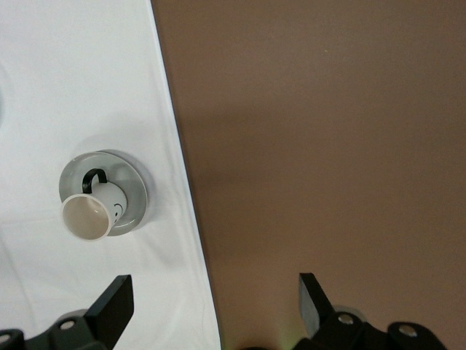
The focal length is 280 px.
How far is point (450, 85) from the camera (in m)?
0.479
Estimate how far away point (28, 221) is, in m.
0.622
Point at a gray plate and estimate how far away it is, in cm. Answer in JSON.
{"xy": [124, 166], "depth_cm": 56.2}
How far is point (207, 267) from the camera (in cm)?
62.6
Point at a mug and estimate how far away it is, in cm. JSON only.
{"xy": [87, 216], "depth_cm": 55.2}
